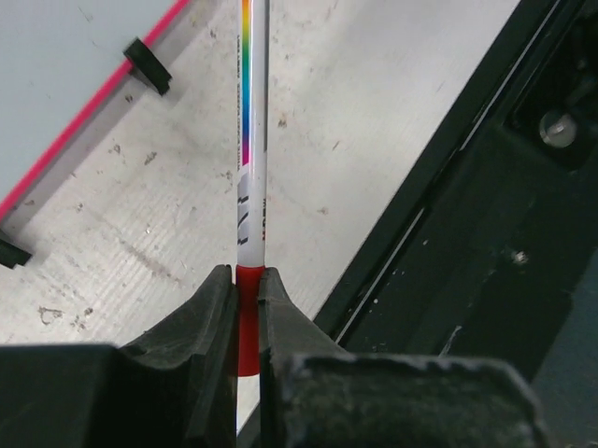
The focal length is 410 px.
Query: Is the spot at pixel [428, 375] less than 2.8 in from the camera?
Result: Yes.
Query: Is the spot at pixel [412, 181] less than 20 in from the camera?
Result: Yes.
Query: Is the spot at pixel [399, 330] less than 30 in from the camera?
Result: Yes.
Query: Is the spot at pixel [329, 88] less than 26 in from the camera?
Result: Yes.
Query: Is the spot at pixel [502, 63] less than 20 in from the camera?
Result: Yes.
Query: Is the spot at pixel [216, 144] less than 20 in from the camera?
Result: Yes.
